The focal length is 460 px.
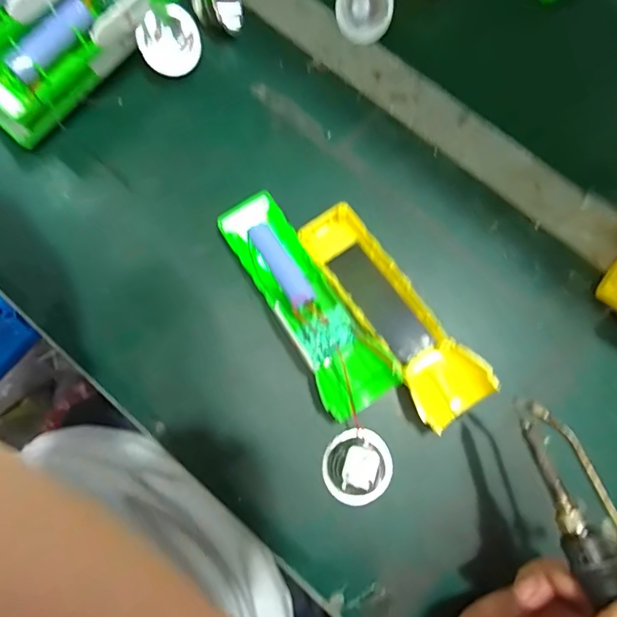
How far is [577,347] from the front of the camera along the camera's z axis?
1.053 feet

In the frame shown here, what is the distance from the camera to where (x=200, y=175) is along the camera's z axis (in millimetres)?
357

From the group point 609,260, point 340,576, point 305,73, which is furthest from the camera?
point 305,73

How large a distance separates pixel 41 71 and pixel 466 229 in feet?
1.05

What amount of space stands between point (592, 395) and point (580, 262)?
96mm

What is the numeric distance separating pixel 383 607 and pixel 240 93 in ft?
1.26

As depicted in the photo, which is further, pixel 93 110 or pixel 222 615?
pixel 93 110

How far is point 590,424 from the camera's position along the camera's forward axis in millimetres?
300

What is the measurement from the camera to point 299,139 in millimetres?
357

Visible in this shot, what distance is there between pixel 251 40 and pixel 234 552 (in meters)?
0.41

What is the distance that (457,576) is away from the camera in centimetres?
29.2

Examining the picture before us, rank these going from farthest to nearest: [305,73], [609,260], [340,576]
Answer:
[305,73] > [609,260] > [340,576]

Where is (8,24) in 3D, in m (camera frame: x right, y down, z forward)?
(-0.198, -0.187, 0.301)

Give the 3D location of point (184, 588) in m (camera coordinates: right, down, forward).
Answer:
(-0.088, 0.198, 0.322)

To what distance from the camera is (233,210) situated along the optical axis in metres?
0.33

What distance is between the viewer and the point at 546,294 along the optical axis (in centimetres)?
33.3

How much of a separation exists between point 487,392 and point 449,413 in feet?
0.10

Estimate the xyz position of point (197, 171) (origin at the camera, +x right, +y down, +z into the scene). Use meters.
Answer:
(-0.087, -0.108, 0.357)

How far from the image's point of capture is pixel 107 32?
12.58 inches

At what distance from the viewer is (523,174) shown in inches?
13.65

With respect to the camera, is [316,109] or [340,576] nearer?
[340,576]

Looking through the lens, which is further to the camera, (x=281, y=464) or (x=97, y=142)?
(x=97, y=142)

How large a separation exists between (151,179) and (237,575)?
312 millimetres
